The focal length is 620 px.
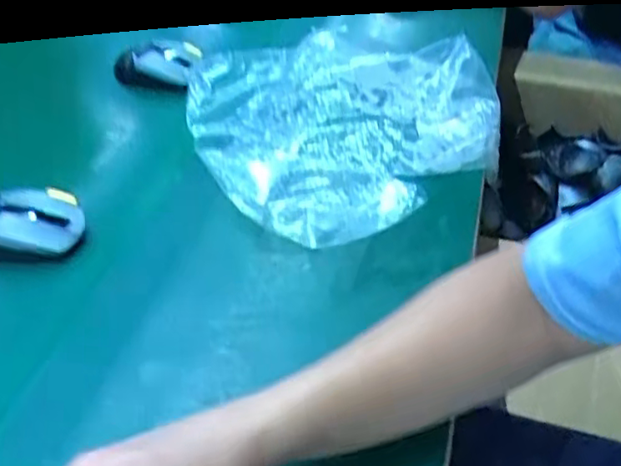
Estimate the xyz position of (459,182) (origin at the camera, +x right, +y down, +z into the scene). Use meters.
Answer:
(0.152, -0.051, 0.625)

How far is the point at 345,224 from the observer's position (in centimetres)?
55.0

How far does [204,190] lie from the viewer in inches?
24.43

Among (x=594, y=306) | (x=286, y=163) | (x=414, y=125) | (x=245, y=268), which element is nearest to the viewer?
(x=594, y=306)

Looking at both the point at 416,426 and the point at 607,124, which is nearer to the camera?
the point at 416,426

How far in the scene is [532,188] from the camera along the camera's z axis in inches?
34.41

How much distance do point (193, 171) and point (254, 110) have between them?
0.414ft

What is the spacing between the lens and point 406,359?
38.4 cm

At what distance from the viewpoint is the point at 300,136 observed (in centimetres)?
67.3

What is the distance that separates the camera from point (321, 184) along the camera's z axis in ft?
1.918

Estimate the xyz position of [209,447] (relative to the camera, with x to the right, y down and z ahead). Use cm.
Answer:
(-5.2, 11.2, 32.9)

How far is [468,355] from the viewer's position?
0.393 meters

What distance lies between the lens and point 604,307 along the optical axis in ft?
1.123

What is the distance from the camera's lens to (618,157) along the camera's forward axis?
85.7 centimetres

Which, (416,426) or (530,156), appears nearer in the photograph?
(416,426)

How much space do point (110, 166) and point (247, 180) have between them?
0.524 metres

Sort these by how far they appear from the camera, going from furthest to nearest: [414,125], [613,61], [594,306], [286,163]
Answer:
[613,61] > [414,125] > [286,163] > [594,306]

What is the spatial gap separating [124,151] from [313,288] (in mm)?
554

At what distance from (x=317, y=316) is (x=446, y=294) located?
13.8 cm

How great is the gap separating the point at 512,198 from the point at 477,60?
0.671 feet

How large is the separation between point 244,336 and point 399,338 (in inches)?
5.71

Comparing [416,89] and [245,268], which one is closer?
[245,268]

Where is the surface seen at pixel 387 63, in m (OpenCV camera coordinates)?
(0.097, -0.212, 0.775)
